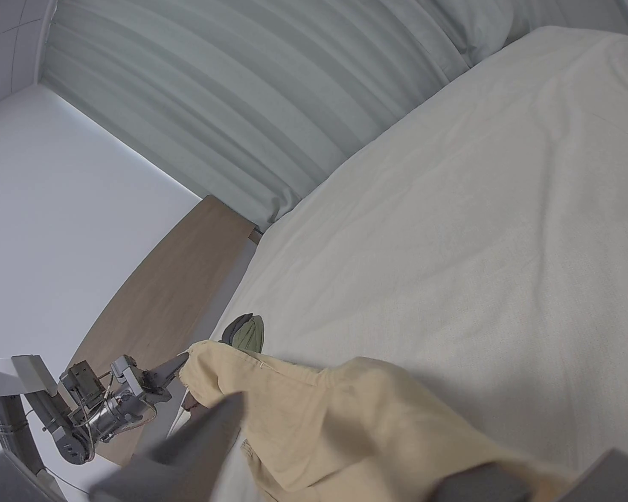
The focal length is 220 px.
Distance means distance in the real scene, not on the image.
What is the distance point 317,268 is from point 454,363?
39.2cm

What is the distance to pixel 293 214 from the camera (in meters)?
1.208

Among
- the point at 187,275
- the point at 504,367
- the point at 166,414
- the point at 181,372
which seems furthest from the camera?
the point at 187,275

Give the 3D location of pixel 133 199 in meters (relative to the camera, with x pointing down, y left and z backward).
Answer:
(-0.342, 1.076, -1.096)

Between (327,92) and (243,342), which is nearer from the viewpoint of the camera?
(243,342)

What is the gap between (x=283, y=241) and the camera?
0.973m

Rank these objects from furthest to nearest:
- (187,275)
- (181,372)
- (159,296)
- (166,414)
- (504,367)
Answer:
1. (187,275)
2. (159,296)
3. (166,414)
4. (181,372)
5. (504,367)

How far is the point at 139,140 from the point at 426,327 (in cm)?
174.9

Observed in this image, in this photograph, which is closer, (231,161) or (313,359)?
(313,359)

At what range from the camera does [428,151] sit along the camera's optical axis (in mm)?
494

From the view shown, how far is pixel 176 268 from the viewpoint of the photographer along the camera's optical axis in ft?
3.325

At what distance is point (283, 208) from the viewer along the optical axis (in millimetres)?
1394

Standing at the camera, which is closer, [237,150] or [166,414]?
[166,414]

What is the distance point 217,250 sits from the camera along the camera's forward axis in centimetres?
123.4

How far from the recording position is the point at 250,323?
22.45 inches

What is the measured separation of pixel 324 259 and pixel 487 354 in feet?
1.362

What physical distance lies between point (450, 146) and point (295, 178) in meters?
0.952

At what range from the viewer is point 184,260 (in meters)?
1.065

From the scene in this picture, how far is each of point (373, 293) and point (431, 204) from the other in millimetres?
187

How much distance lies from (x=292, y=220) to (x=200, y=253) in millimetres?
551

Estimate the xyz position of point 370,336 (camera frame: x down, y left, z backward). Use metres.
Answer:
(0.111, -0.076, -0.275)

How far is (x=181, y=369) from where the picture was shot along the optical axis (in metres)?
0.284

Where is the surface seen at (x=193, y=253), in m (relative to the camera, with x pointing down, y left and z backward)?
(0.002, 0.656, -1.121)
